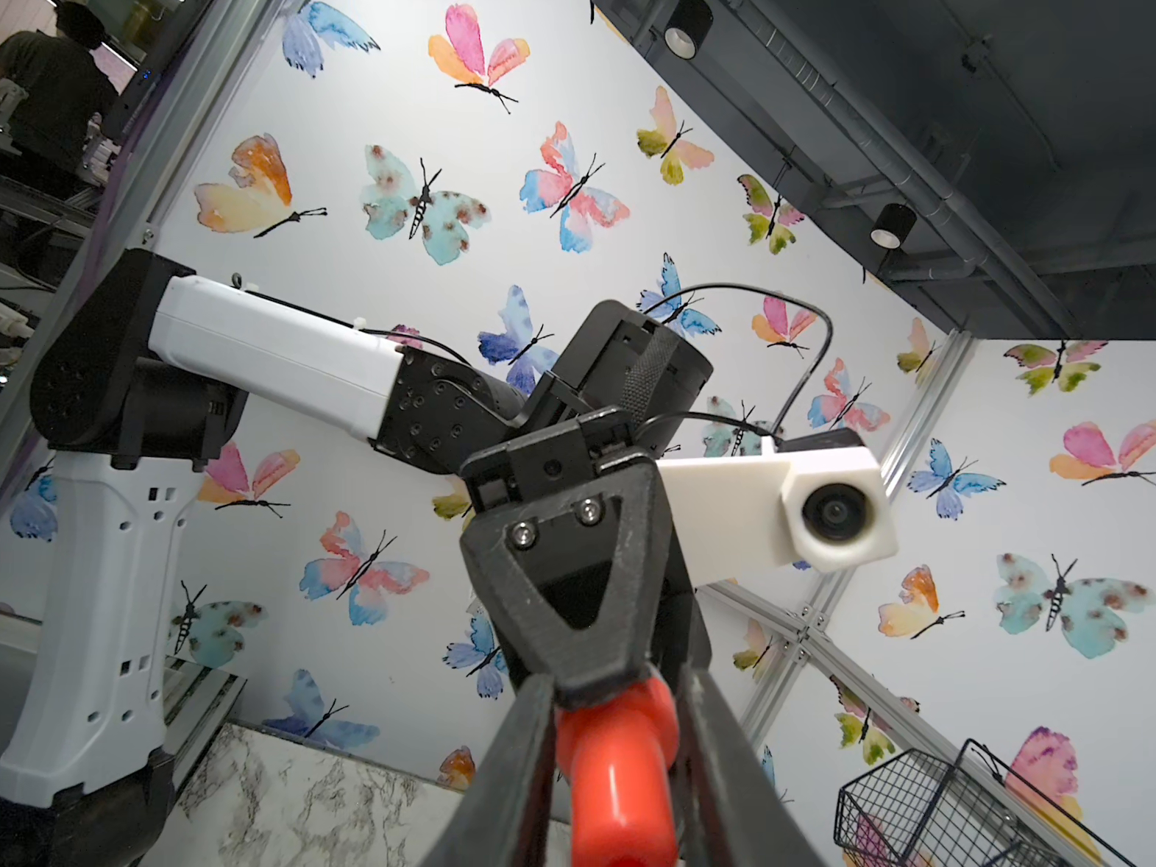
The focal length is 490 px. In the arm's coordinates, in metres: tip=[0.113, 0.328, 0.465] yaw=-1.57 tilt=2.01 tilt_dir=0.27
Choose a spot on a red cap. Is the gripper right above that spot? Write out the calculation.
Red cap: at (618, 742)
Where the gripper would land: (608, 704)
Offset right in the picture ≈ 0.002 m
Offset up in the picture ≈ -0.010 m
Picture right, in the arm's axes = (cos(yaw), sin(yaw)) = (cos(-1.57), sin(-1.57)) = (0.001, -1.000)
Picture up, in the arm's axes = (-sin(yaw), cos(yaw)) = (1.000, 0.001)
Move = offset right × picture right + offset up × picture up = 0.002 × (0.001, -1.000) + (-0.010) × (1.000, 0.001) = (-0.010, -0.002) m
Target = tip + move = (0.113, 0.328) + (-0.010, -0.002) = (0.103, 0.326) m
Distance to move = √((-0.010)² + (-0.002)²) = 0.010 m
Lined up (within 0.02 m)? 0.010 < 0.02, so yes
